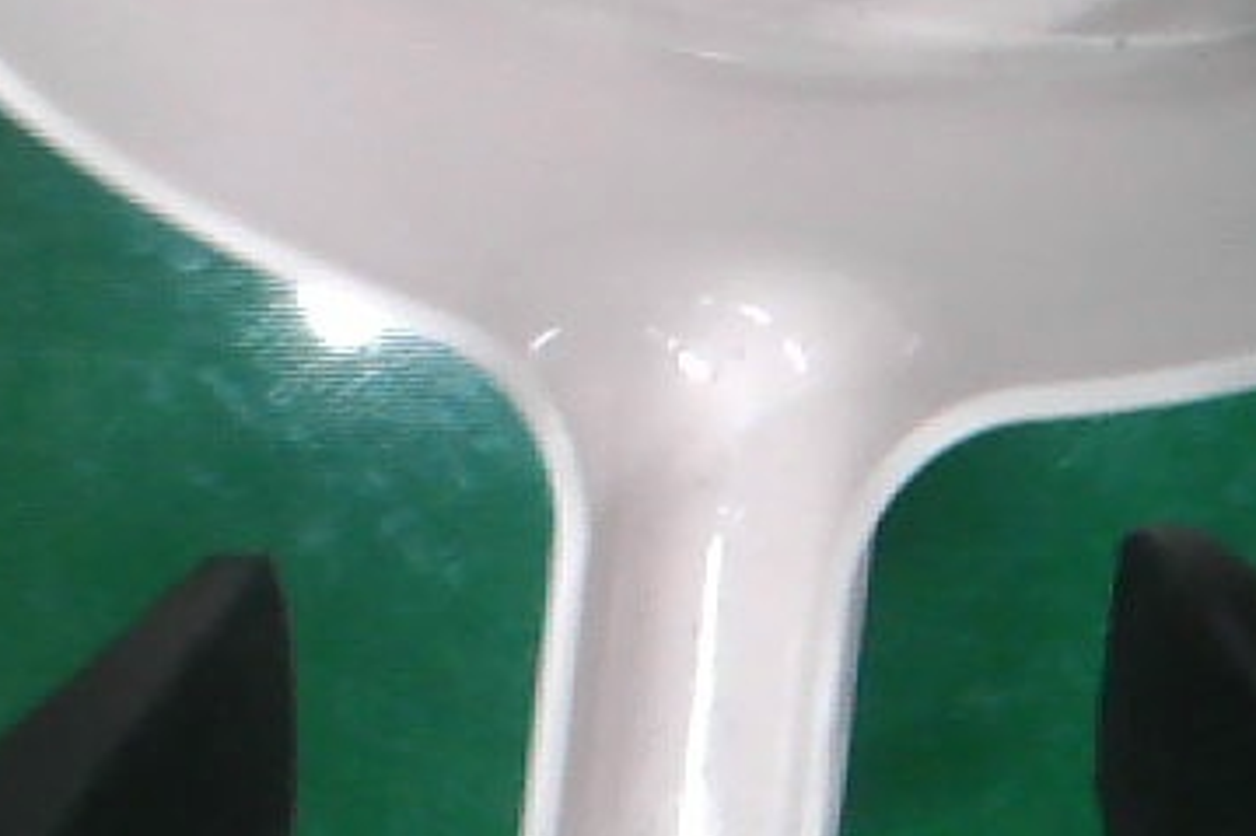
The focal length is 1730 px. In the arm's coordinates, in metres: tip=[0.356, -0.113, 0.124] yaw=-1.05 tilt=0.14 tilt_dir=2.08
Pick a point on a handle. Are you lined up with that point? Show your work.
Handle: at (725, 424)
Going straight down, the gripper lands at: (759, 366)
Error right in the image ≈ -0.003 m
Error up in the image ≈ -0.005 m
Image right, in the arm's axes = (cos(yaw), sin(yaw)) = (cos(-1.05), sin(-1.05)) = (0.498, -0.867)
Image up, in the arm's axes = (-sin(yaw), cos(yaw)) = (0.867, 0.498)
Move = error right × image right + error up × image up = -0.003 × (0.498, -0.867) + (-0.005) × (0.867, 0.498) = (-0.006, 0.000) m
Target = tip + move = (0.356, -0.113) + (-0.006, 0.000) = (0.350, -0.113) m
Length of the move = √((-0.006)² + 0.000²) = 0.006 m
Lined up (within 0.02 m)? 0.006 < 0.02, so yes
